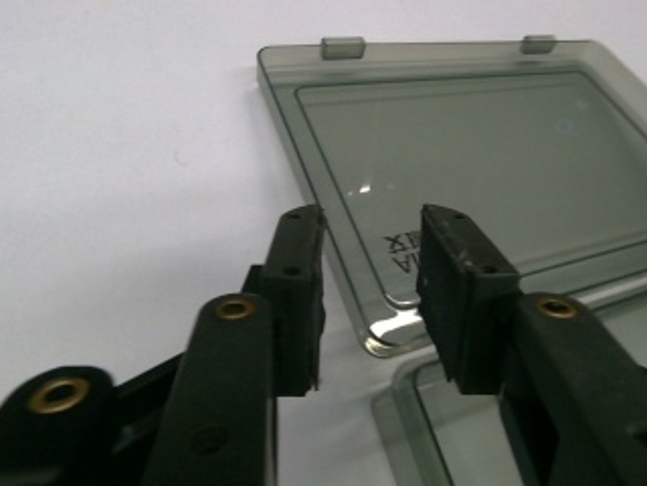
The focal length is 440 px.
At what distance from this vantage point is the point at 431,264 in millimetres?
96

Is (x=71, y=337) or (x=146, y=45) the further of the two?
(x=146, y=45)

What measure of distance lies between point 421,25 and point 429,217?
18.3 cm

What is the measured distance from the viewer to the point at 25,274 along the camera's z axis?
5.44 inches

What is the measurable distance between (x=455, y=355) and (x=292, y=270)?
0.035m

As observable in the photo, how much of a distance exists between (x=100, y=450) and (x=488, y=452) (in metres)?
0.126

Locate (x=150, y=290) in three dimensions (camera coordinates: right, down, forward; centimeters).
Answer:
(-5.6, 1.5, 14.4)

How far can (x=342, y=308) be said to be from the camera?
155 millimetres

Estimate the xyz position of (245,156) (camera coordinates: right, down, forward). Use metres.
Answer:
(-0.031, -0.034, 0.175)

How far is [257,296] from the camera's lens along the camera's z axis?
0.077m

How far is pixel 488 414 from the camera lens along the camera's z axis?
0.483ft

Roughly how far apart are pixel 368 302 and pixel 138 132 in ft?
0.360

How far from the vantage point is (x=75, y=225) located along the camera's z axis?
0.486ft

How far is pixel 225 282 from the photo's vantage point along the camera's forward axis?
150mm

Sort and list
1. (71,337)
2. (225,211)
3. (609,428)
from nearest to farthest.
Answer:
(609,428) < (71,337) < (225,211)

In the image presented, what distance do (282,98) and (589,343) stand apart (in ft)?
0.496

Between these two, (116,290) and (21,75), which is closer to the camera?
(116,290)

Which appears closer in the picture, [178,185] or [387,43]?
[178,185]

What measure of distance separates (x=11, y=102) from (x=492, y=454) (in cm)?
21.1

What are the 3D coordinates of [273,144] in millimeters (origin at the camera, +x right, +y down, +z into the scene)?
(-20, -40, 181)

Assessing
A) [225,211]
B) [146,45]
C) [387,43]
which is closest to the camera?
[225,211]

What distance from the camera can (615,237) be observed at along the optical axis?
18.7 cm

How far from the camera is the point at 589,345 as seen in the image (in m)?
0.064
